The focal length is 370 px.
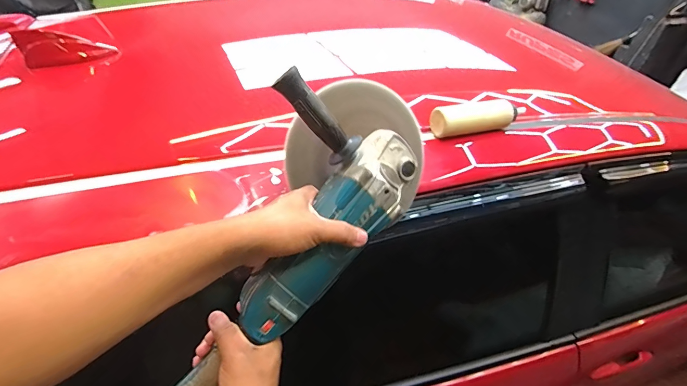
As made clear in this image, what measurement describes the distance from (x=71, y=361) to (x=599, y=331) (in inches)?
45.45

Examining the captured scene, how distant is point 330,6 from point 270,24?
0.806 ft

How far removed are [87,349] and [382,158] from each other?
34.7cm

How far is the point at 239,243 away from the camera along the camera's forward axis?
0.36 m

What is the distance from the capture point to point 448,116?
0.66m

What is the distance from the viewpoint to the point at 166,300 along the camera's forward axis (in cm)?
33.8

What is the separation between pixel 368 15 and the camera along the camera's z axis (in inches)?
60.31

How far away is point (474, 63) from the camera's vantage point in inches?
63.09

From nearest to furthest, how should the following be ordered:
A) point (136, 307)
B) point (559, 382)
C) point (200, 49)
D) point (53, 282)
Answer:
point (53, 282) → point (136, 307) → point (559, 382) → point (200, 49)

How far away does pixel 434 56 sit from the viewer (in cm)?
163.0

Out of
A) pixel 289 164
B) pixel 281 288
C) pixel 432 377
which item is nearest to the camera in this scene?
pixel 281 288

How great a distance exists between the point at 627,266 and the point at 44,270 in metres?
1.81

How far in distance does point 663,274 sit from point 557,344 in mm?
928

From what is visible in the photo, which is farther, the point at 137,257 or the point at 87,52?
the point at 87,52

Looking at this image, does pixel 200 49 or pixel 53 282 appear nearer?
pixel 53 282

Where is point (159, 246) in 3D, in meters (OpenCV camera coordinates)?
(-0.164, 0.047, 0.331)

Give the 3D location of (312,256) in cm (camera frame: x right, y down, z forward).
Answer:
(-3.6, 7.2, 42.3)

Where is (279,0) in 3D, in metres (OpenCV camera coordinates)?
(-0.239, -0.717, 1.383)

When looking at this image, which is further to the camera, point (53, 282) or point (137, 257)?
point (137, 257)

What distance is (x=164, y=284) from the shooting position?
1.071 ft

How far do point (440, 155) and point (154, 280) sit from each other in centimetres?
50.0

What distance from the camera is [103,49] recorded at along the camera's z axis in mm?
823

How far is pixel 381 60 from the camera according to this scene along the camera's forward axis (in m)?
1.64
